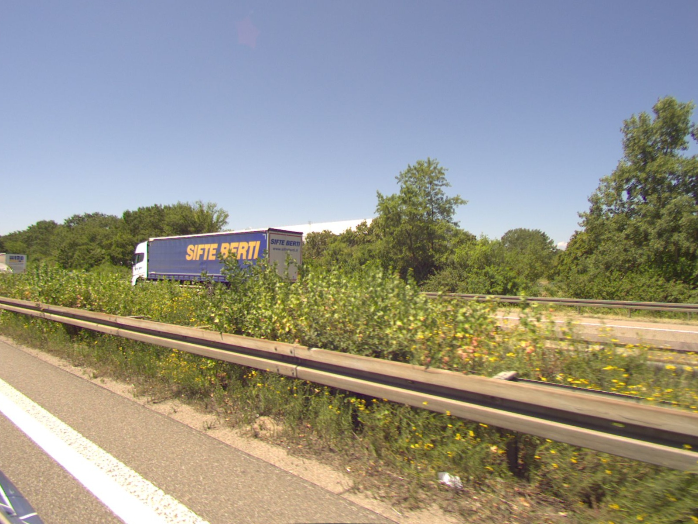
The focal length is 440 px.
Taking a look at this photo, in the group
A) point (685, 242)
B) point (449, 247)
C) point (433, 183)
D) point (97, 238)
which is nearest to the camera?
point (685, 242)

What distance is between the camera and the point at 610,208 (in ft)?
79.3

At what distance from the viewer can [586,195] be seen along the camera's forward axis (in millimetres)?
24096

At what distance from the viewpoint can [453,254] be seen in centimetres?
2904

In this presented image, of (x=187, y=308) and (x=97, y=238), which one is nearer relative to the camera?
(x=187, y=308)

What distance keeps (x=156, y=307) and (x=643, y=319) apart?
18624mm

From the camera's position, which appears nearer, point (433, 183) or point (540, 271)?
point (540, 271)

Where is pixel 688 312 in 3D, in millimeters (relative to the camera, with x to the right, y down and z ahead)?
(14769, 2156, 19363)

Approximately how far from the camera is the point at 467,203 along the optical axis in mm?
30548

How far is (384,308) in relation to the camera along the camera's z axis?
4.51 m

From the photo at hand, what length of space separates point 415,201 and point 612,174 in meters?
11.4

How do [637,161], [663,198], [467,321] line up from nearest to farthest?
1. [467,321]
2. [663,198]
3. [637,161]

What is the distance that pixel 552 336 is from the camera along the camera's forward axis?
3300mm

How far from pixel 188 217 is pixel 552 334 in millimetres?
75154

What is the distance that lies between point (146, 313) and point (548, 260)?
935 inches

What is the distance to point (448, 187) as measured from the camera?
3095cm

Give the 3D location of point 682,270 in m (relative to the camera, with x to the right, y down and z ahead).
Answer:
(15.38, 0.39, 20.47)

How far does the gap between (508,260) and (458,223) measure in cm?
538

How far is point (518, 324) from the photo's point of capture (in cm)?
365

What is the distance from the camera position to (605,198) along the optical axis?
2354 centimetres

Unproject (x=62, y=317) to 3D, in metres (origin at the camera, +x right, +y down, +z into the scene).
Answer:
(-5.52, 1.04, 8.25)

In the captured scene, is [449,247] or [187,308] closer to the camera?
[187,308]

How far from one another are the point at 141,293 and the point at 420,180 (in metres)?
25.1
